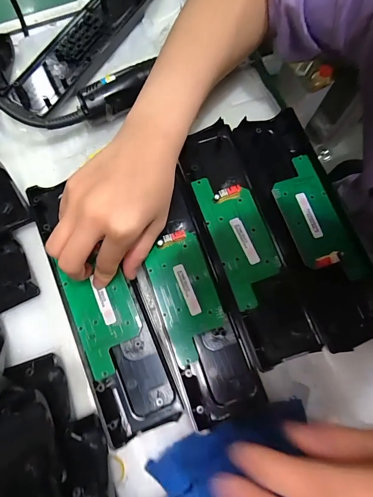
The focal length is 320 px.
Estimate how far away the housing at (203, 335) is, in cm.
29.7
